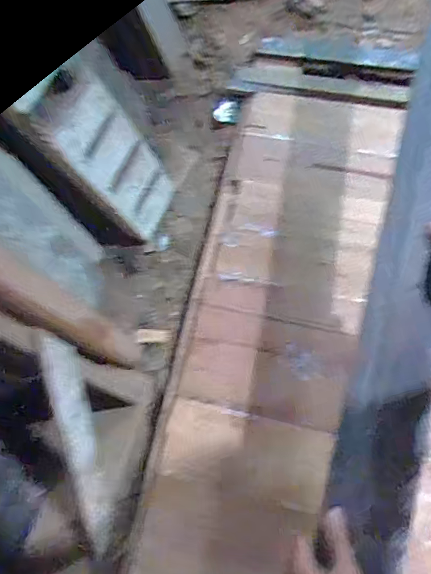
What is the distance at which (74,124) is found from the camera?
0.66 meters

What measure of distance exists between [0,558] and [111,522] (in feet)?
0.58

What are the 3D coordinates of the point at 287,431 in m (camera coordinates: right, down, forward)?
(0.115, 0.231, 0.718)

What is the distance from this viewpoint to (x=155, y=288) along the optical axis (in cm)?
88.3

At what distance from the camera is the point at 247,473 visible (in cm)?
70.6

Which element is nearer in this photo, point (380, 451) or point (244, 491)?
point (380, 451)

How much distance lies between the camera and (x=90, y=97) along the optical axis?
65.8 centimetres

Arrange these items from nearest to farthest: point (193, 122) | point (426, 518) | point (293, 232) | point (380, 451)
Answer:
point (380, 451) < point (426, 518) < point (293, 232) < point (193, 122)

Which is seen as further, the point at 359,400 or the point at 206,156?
the point at 206,156

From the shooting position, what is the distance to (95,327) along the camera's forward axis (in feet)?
2.36

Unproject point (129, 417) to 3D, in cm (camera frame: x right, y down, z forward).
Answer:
(-13.7, 20.9, 72.0)

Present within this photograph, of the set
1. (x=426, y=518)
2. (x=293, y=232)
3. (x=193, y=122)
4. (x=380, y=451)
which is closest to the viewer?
(x=380, y=451)

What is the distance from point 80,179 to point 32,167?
0.07 meters

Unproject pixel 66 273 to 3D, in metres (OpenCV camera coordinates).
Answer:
(-0.244, -0.022, 0.736)

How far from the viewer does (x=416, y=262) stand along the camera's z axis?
1.795 feet

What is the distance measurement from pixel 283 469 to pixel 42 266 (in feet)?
1.60

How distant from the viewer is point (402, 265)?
55.3 cm

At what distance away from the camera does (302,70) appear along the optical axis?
3.222 ft

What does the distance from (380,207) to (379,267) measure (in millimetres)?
306

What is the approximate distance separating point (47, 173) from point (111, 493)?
19.98 inches

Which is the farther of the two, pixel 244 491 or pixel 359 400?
pixel 244 491

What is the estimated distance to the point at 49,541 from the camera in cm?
68.0

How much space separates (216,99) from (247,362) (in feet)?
1.83
